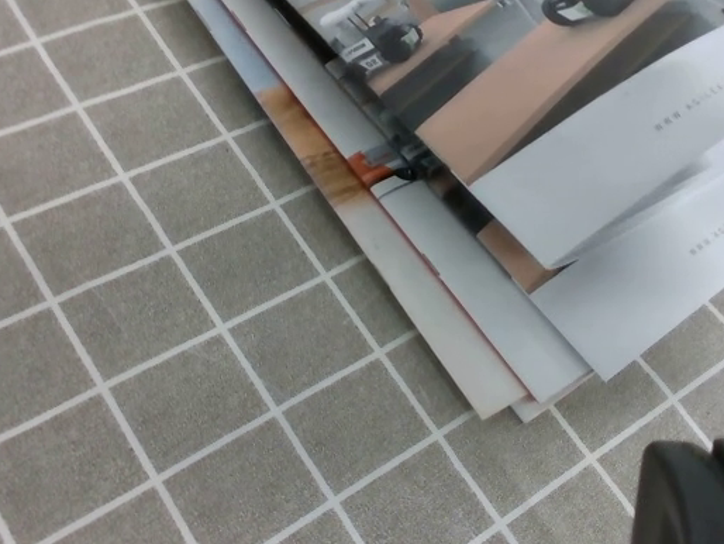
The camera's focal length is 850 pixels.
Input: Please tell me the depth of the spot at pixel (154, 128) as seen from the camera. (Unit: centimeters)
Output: 36.8 cm
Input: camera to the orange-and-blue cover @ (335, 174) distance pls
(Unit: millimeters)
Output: 366 mm
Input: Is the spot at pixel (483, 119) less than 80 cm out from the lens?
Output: Yes
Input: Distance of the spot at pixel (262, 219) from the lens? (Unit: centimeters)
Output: 35.3 cm
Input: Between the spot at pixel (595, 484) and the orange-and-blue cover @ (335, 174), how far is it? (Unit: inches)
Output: 6.5 in
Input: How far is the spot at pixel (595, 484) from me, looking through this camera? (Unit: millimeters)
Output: 319 mm
